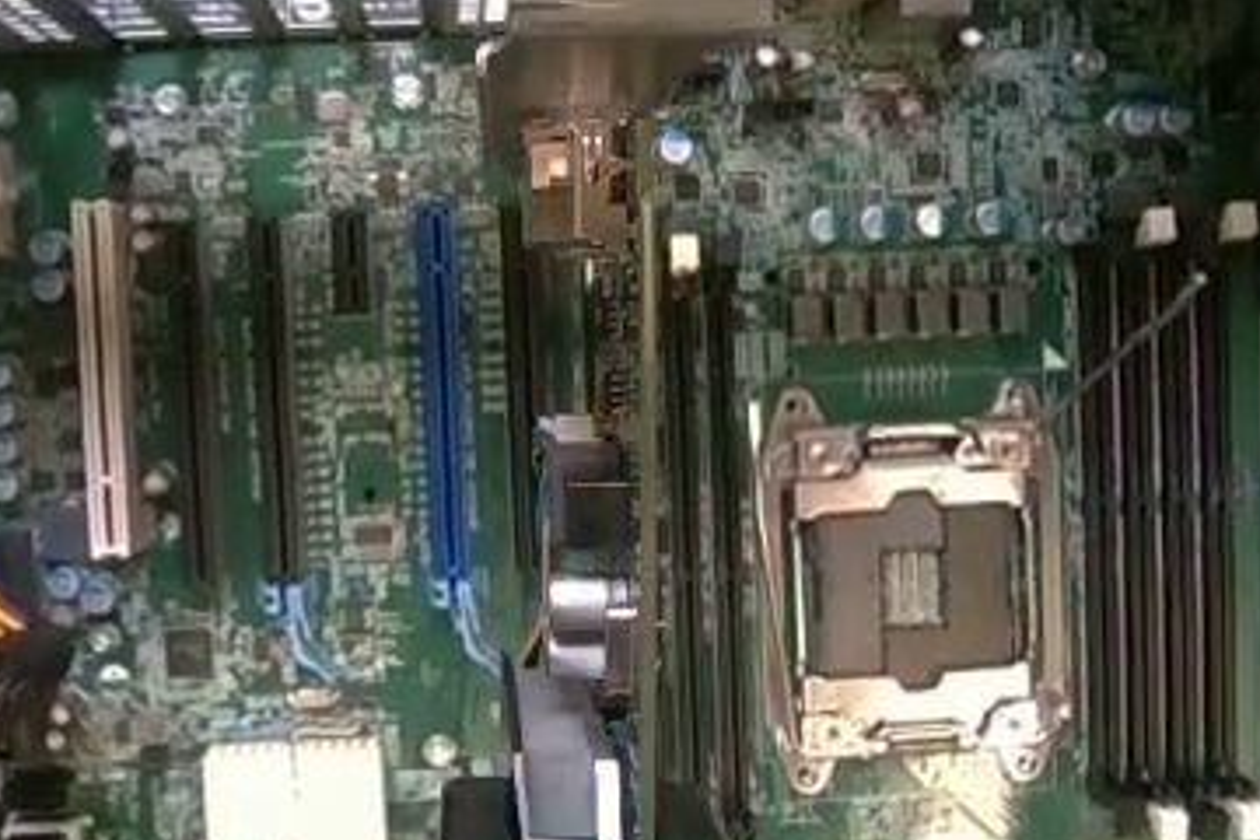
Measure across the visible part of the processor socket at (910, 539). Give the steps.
Actual span ≈ 8.2 cm
Edges: (904, 425), (922, 750)
Span in the image = √((922 − 904)² + (750 − 425)²) = 325 px
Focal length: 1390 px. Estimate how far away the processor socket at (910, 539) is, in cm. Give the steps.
Depth = focal length × actual span / span in the image = 1390 × 8.2 / 325 = 35.1 cm
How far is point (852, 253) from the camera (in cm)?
34.2
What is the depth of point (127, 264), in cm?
33.5
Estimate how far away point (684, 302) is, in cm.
33.5
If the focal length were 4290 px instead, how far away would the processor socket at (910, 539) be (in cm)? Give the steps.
Depth = focal length × actual span / span in the image = 4290 × 8.2 / 325 = 108.2 cm
